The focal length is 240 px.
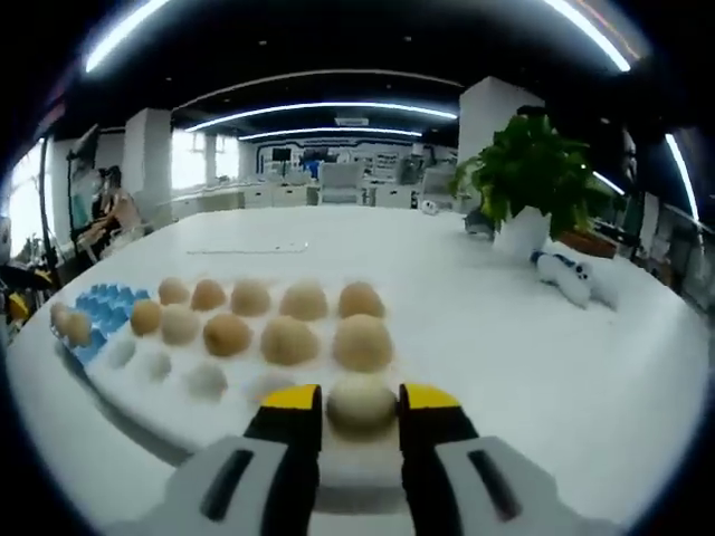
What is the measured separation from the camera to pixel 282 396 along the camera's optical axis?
0.283 ft

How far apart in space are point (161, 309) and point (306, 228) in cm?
48.6

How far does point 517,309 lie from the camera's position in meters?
0.258

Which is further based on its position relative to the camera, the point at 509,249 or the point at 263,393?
the point at 509,249

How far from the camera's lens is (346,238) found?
0.530 metres

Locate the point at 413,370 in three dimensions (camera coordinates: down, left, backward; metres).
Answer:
(0.076, -0.043, -0.176)

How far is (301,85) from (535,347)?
15.564ft

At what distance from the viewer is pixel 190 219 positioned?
865 millimetres

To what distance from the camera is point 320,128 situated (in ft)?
18.469

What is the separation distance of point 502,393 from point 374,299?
0.434 ft

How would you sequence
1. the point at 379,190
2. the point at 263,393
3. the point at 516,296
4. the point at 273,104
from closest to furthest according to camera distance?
the point at 263,393 → the point at 516,296 → the point at 379,190 → the point at 273,104

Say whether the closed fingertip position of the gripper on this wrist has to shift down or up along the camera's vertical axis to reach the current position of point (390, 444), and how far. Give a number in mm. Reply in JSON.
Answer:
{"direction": "down", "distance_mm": 30}

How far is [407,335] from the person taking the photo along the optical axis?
21.8 centimetres

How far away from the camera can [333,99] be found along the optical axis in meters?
3.813

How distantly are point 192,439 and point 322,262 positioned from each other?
1.080 feet

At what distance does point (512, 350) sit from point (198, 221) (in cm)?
106.2

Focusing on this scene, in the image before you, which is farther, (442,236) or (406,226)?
(406,226)

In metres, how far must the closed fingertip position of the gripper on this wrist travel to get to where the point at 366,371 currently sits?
0.015

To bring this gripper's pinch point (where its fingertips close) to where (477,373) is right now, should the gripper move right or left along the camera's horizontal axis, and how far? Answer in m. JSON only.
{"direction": "right", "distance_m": 0.086}

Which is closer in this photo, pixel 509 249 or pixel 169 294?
pixel 169 294

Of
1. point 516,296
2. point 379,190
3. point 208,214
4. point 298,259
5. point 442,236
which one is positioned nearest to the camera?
point 516,296

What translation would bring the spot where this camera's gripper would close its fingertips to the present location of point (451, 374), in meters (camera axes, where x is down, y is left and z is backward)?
(0.024, -0.063, -0.041)

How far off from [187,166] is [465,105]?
19.623ft

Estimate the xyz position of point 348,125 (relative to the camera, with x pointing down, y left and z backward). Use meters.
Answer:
(-4.168, 0.340, -5.522)

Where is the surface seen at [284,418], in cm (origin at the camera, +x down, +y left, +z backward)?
(5.0, 2.7, -6.9)

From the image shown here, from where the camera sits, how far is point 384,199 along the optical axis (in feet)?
8.265

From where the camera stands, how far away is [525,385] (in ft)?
0.469
